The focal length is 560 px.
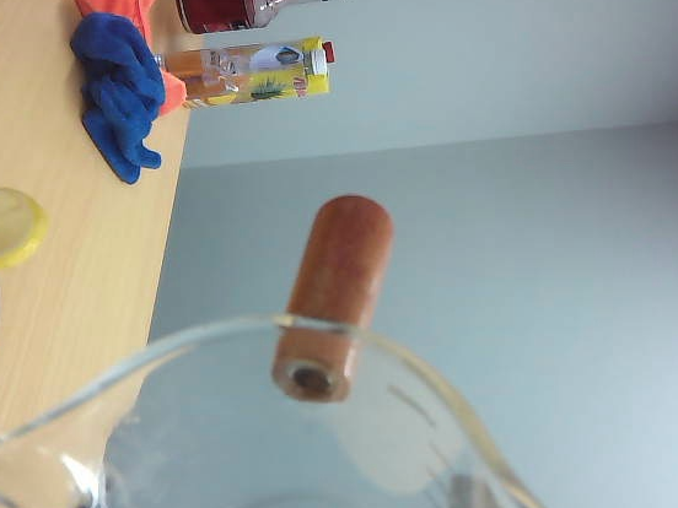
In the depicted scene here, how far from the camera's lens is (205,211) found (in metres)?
2.361

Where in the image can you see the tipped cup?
[302,463]

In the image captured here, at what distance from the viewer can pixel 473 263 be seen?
204.6 cm

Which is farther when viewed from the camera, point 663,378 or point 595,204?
point 595,204

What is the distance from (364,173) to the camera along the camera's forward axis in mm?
2383

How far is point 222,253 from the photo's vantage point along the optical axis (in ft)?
7.245

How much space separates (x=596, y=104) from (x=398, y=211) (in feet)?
3.037

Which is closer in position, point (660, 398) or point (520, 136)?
point (660, 398)

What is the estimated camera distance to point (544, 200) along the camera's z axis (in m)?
2.195

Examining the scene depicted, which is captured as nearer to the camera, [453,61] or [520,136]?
[453,61]

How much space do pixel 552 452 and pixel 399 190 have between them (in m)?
1.144

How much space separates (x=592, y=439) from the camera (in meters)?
1.628

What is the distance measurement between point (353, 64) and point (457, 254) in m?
0.820

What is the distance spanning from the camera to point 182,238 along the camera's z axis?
2291mm

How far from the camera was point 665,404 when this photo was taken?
1.664 metres

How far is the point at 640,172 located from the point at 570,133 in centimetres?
32.9

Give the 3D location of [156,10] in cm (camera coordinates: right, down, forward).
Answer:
(-26.2, -35.0, 81.7)

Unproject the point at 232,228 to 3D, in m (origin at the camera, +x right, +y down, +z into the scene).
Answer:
(-0.433, -0.102, 2.282)
